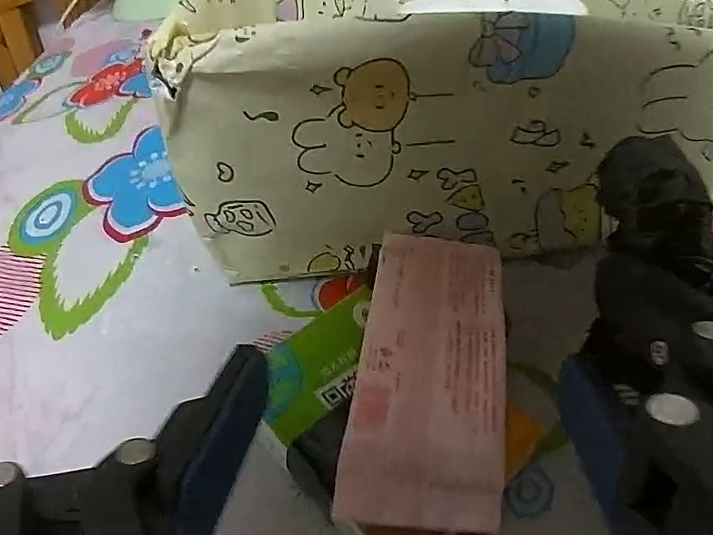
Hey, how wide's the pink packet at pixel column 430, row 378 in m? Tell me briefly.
Around 0.037 m across.
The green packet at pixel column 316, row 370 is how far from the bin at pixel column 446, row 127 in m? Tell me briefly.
Straight line: 0.076 m.
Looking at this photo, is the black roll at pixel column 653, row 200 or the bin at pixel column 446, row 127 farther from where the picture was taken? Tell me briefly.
The bin, I'd say.
